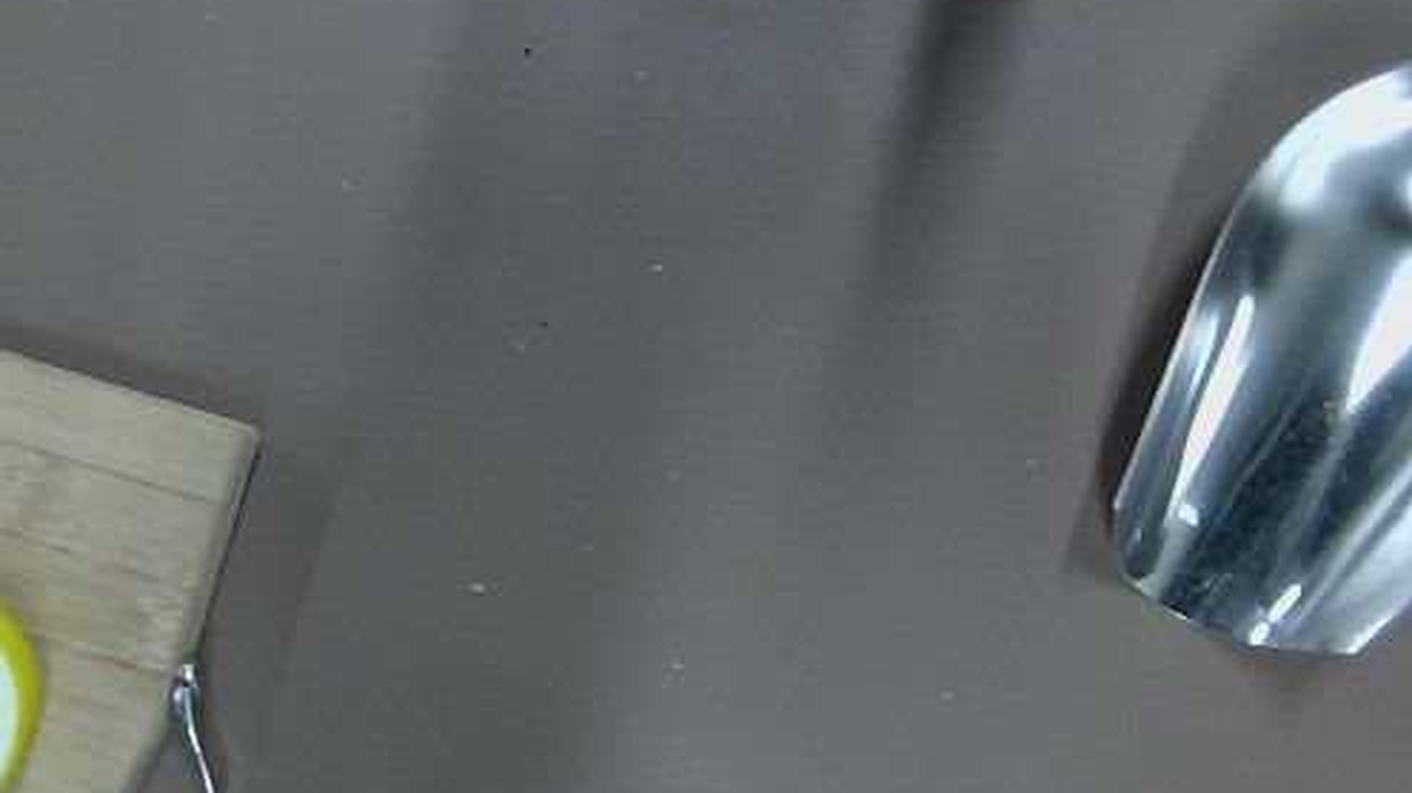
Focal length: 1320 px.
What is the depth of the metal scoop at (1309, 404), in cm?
32.1
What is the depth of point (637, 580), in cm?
34.3
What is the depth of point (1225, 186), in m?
0.345
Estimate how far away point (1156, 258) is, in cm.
34.4
